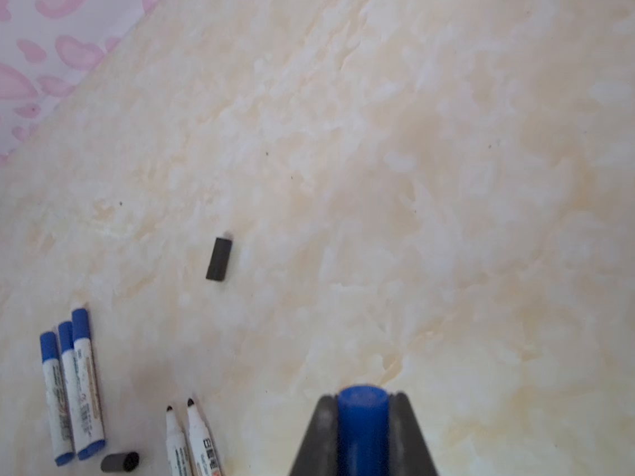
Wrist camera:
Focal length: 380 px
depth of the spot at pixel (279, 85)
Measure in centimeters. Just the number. 34
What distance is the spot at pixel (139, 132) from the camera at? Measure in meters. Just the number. 0.47
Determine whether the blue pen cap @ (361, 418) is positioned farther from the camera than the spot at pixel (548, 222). No.
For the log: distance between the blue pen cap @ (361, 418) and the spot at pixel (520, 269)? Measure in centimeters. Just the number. 16
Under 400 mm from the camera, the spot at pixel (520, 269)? Yes.
